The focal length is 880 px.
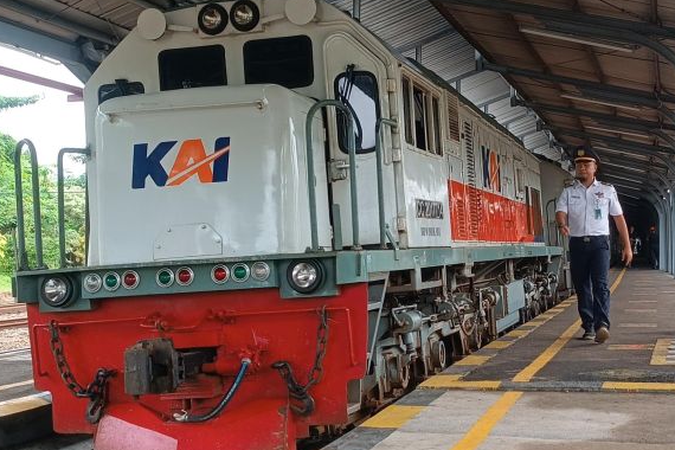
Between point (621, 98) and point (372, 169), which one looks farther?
point (621, 98)

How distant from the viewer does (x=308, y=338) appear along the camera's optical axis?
18.2 feet

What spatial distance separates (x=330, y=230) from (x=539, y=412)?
1.91 metres

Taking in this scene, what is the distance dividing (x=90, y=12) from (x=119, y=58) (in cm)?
384

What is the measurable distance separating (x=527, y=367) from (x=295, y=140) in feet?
9.77

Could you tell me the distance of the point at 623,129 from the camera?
20794mm

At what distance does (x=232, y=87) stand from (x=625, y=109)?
14460mm

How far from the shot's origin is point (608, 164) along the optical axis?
3086cm

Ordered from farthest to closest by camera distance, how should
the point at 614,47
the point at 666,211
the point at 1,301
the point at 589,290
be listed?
the point at 666,211 > the point at 1,301 > the point at 614,47 > the point at 589,290

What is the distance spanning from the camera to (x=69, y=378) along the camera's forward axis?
572 cm

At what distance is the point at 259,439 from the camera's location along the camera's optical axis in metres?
5.36

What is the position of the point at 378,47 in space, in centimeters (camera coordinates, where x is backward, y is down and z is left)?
(-643, -129, -30)

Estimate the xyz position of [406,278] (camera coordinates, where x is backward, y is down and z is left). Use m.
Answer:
(-7.00, 0.43, -0.55)

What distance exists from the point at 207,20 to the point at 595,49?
8.34 meters

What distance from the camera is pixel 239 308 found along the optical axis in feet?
18.3

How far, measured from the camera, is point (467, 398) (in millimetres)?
6146

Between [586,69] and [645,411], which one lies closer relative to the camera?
[645,411]

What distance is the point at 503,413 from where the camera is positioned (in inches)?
219

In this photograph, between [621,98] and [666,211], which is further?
[666,211]

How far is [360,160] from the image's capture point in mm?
6424

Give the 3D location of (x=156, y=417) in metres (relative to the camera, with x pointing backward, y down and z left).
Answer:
(-5.54, 1.21, 1.14)

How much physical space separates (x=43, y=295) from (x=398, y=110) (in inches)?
112

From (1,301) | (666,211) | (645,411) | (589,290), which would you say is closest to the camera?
(645,411)
